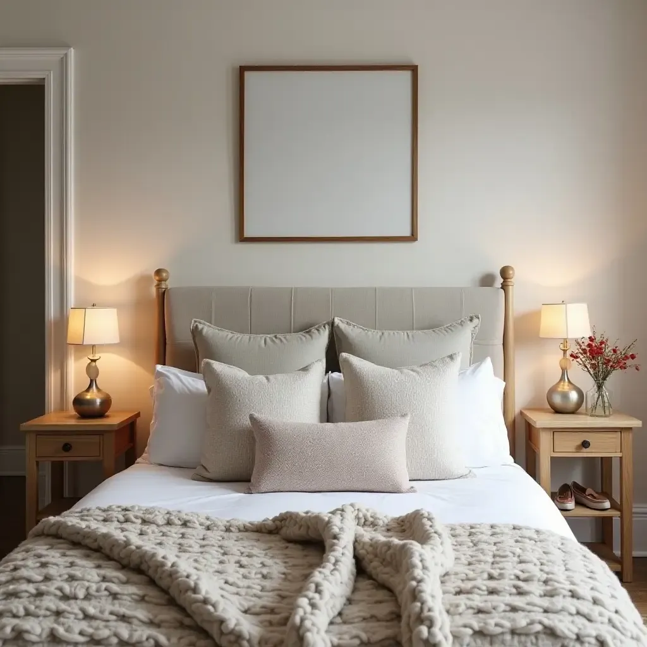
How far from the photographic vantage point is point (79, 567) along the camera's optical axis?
142cm

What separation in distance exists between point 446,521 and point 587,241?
1.87 metres

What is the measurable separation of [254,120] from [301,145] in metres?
0.25

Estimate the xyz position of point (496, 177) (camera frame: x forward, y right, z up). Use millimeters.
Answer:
(3191, 828, 698)

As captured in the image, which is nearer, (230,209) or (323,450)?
(323,450)

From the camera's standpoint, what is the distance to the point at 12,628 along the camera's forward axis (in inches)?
47.5

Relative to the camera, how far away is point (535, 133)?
10.5ft

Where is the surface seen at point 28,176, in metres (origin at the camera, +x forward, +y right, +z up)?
(4.73, -2.10, 1.04)

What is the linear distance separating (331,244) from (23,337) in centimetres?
270

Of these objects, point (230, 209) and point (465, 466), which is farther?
point (230, 209)

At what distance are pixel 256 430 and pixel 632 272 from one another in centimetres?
205

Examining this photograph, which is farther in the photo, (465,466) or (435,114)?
(435,114)

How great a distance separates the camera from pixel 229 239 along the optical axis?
322 centimetres

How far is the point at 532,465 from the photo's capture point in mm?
3178

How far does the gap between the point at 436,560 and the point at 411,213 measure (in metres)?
2.11

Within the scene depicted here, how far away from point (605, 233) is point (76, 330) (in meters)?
2.51

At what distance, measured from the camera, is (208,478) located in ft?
7.77

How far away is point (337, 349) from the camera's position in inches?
114

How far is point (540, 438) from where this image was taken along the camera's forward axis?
286 centimetres

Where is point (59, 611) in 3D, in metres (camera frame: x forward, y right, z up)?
(1.26, -0.50, -0.54)

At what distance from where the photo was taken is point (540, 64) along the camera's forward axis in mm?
3182
